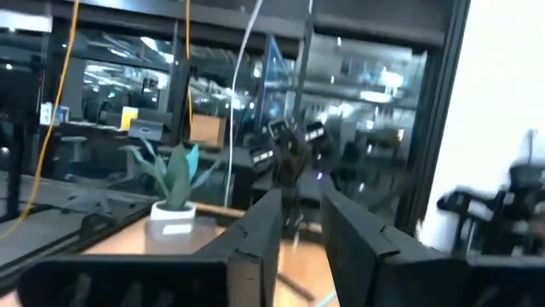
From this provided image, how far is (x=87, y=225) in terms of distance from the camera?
0.617m

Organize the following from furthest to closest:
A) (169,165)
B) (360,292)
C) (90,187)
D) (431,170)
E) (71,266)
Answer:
(90,187), (431,170), (169,165), (360,292), (71,266)

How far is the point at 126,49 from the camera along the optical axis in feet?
7.730

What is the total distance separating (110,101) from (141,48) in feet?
1.769

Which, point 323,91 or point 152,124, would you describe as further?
point 323,91

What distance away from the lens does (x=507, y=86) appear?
36.11 inches

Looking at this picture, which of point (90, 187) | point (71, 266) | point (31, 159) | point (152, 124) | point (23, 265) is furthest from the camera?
point (90, 187)

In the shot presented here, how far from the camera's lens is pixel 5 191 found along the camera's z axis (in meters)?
2.427

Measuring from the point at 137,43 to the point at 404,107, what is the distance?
2309 mm

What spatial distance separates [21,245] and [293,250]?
227.4 cm

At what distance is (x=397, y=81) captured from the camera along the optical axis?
220.8 cm

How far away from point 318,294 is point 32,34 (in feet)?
8.300

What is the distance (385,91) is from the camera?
2225 millimetres

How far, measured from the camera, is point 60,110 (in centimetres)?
213.5

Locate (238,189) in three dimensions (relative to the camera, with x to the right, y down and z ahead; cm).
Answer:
(-15.3, 14.2, 116.8)

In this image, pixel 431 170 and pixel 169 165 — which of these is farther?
pixel 431 170

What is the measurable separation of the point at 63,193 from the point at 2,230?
2.866ft

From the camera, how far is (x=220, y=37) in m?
1.986

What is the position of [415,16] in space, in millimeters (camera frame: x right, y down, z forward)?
(580, -577, 1129)

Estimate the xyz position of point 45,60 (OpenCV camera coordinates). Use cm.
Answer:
(-163.7, -68.5, 194.5)

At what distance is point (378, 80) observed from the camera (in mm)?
2222

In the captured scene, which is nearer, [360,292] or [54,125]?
[360,292]

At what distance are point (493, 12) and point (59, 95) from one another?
2561mm
